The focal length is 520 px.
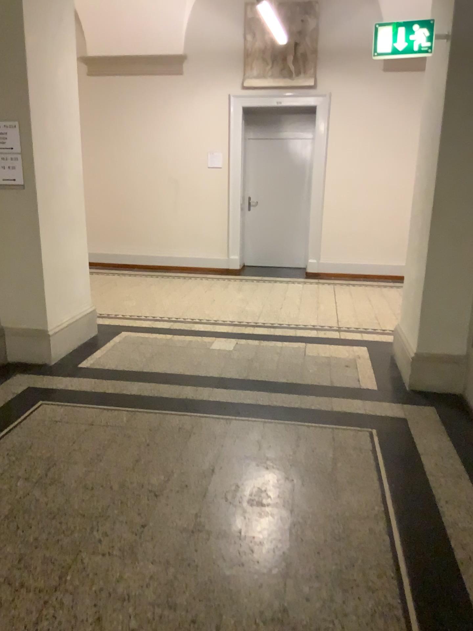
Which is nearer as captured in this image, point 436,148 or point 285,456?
point 285,456

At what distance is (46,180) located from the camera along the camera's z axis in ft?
12.6

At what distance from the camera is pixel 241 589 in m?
1.85

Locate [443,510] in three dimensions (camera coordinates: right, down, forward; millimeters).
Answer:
(915, 887, 2301)

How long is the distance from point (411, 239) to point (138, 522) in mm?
2539

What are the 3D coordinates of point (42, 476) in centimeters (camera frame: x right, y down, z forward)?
(-94, 81, 253)

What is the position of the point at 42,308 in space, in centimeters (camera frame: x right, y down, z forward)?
(-144, 0, 389)

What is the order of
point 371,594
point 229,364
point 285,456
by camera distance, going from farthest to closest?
point 229,364 > point 285,456 > point 371,594

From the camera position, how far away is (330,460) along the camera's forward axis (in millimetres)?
2686

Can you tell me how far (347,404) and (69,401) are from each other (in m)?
1.79

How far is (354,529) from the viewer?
2168 mm

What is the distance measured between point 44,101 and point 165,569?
323 cm

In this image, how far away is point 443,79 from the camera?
315 centimetres

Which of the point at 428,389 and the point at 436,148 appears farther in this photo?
the point at 428,389

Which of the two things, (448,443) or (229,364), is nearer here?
(448,443)

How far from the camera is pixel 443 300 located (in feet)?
11.4

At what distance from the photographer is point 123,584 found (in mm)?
1864

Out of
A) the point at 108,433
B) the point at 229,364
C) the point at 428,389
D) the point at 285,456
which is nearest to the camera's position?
the point at 285,456

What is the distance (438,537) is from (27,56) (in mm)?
3743

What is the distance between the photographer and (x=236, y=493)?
241cm

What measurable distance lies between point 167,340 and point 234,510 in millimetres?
2455

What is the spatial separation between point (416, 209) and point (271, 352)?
5.28 ft

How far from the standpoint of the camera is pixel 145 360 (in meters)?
4.12
